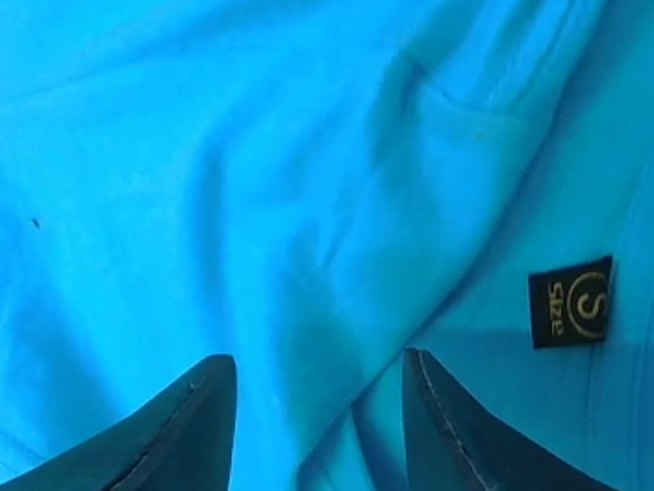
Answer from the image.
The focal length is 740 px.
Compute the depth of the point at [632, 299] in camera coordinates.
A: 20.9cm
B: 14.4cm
B

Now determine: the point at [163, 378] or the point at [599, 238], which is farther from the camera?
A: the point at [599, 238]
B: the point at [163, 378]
B

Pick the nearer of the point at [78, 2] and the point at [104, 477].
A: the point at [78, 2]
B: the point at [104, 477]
B

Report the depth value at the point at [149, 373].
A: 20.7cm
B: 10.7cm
A

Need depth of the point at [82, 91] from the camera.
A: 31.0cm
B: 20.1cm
B

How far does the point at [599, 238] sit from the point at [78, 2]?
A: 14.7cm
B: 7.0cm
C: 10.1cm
A

